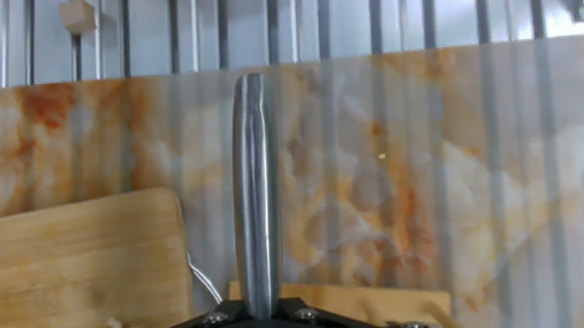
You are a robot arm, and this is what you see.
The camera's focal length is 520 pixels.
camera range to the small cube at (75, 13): 40.1 cm
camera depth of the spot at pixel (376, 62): 40.6 cm
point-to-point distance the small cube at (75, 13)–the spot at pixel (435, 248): 33.0 cm
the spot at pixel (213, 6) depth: 41.8 cm
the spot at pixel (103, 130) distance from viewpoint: 41.1 cm
